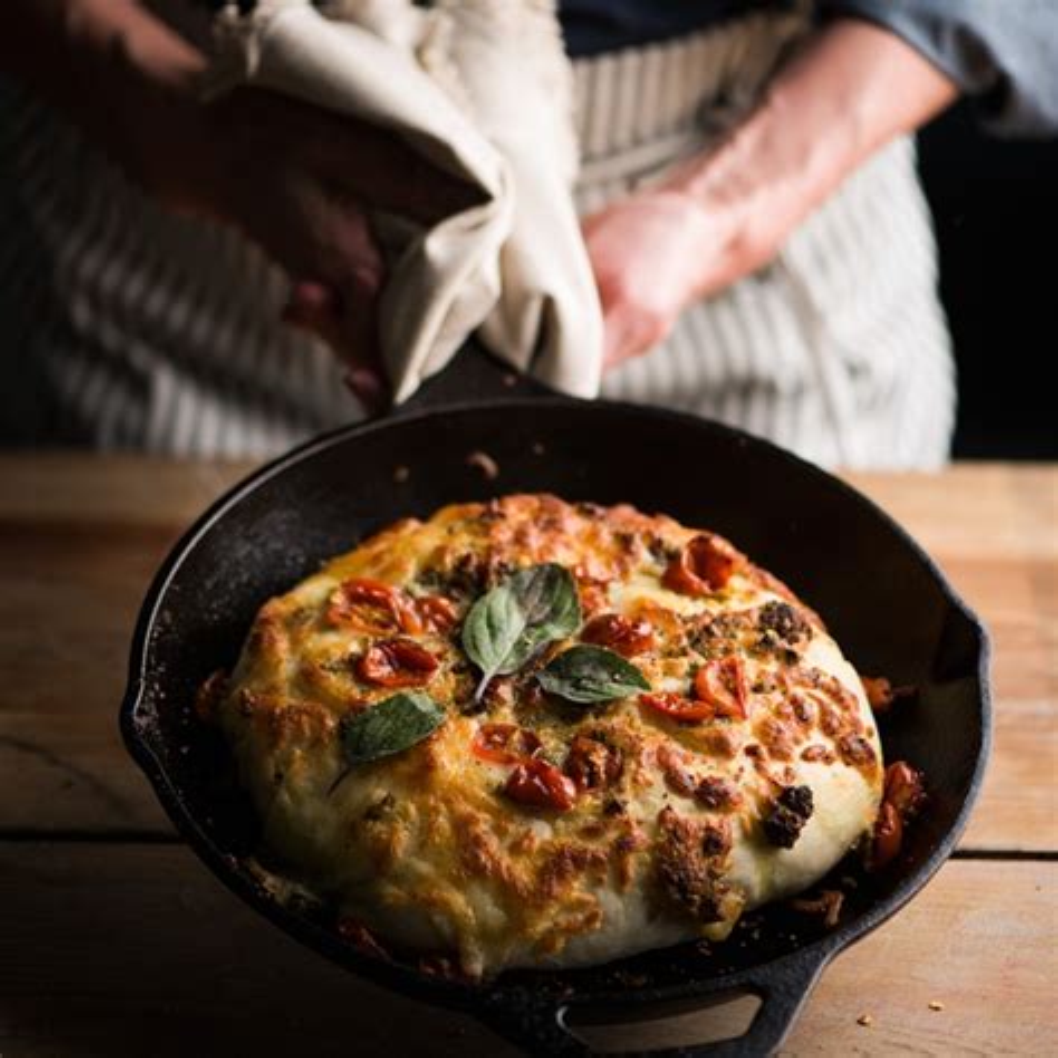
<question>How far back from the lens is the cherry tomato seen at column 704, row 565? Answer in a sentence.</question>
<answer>Its depth is about 876 millimeters.</answer>
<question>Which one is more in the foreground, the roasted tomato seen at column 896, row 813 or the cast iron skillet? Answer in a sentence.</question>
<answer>Pretty sure it's the roasted tomato.</answer>
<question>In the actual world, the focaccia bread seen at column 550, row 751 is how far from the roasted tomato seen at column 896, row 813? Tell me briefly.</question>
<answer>approx 120 millimeters</answer>
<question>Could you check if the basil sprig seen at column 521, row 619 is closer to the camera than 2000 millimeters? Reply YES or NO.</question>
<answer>YES</answer>
